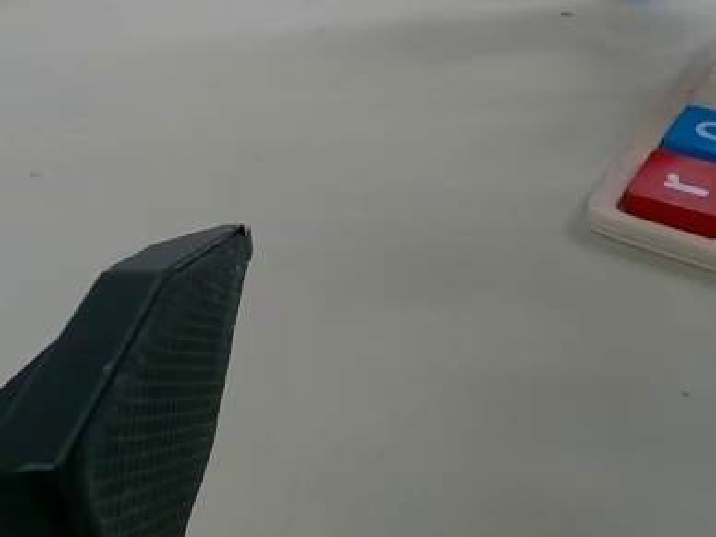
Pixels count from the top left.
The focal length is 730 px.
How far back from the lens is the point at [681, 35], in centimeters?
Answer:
Looks like 36.2cm.
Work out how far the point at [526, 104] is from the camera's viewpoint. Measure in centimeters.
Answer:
I'd estimate 32.1cm.
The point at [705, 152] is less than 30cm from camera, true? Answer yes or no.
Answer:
yes
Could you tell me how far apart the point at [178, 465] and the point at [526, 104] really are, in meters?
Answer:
It comes to 0.276m.
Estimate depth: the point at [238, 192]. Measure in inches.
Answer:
11.1in from the camera.
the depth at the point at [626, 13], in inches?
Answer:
Roughly 15.5in from the viewpoint.
